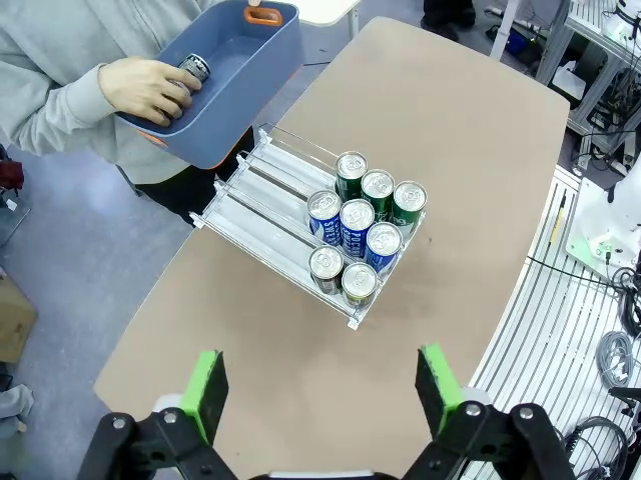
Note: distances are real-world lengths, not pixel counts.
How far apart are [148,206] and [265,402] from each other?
4.944 feet

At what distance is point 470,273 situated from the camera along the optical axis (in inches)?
24.53

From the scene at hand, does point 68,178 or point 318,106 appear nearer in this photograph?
point 318,106

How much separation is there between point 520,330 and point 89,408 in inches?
72.07

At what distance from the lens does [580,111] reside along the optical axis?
56.31 inches

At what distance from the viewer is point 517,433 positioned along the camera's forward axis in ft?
0.28

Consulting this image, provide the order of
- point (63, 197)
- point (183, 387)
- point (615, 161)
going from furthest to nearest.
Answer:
1. point (63, 197)
2. point (615, 161)
3. point (183, 387)

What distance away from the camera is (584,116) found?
4.701 ft

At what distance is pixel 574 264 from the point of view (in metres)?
0.73

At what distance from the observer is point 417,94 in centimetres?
77.0

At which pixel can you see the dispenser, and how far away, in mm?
(269, 187), 708 mm

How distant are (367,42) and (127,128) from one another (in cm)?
63.5

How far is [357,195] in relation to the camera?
1.937 feet

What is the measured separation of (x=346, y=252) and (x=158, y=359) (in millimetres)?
408

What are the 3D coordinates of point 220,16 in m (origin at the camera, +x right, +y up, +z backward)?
(-0.180, 0.408, -0.538)

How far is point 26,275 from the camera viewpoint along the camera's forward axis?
167.1 centimetres

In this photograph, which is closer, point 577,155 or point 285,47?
point 285,47

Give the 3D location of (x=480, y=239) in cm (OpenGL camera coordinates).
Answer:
(30.2, 0.9, -64.3)
